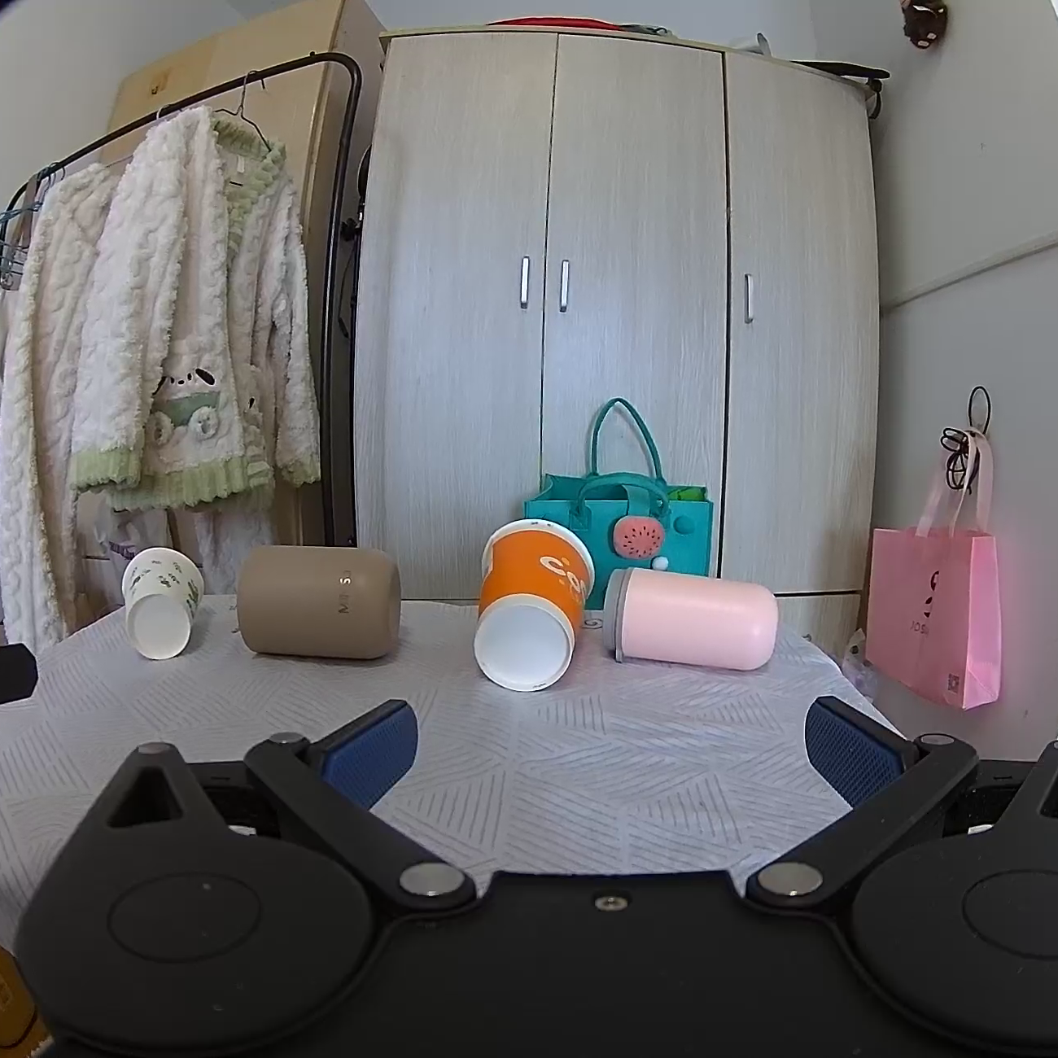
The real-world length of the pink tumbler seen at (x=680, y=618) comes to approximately 11.5 centimeters.
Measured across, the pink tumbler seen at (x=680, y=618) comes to 5.9 centimeters.
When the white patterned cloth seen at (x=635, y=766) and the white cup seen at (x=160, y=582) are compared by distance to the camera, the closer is the white patterned cloth.
